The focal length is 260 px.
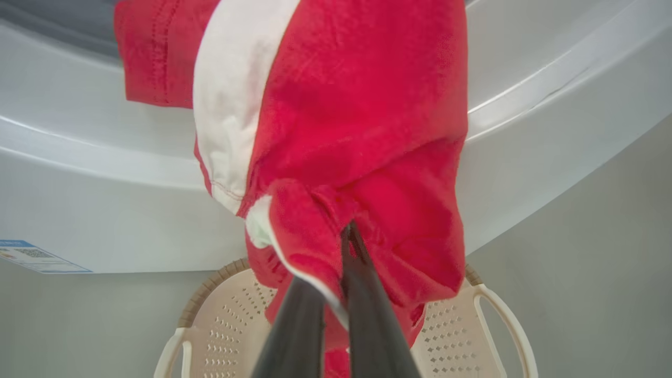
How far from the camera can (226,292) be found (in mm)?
257

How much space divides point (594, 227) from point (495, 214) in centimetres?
41.0

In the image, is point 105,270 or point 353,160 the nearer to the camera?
point 353,160

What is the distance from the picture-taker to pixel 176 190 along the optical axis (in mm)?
205

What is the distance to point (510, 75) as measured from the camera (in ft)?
0.491

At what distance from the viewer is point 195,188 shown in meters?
0.205

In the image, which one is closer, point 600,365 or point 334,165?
point 334,165

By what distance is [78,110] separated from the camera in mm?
160

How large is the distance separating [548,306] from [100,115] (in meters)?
0.608

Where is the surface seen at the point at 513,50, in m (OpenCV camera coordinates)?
(0.101, -0.074, 0.141)

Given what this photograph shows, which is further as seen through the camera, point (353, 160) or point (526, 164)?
point (526, 164)

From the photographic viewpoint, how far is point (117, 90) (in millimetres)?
151

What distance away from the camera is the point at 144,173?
194 millimetres

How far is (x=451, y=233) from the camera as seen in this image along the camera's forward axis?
12.6cm

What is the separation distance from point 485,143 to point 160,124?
0.746 ft

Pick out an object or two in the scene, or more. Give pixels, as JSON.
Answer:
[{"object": "clothes", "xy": [357, 105]}]

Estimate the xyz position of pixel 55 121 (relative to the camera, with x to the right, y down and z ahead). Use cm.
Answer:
(-18.9, -4.1, 16.4)

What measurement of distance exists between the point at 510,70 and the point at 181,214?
0.280m
